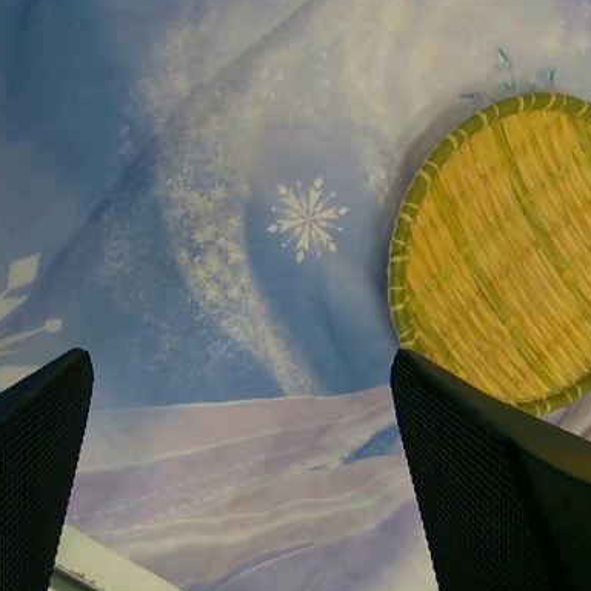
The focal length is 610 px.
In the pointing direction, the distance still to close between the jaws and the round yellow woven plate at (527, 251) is 15.0 cm.
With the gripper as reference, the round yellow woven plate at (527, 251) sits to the right.
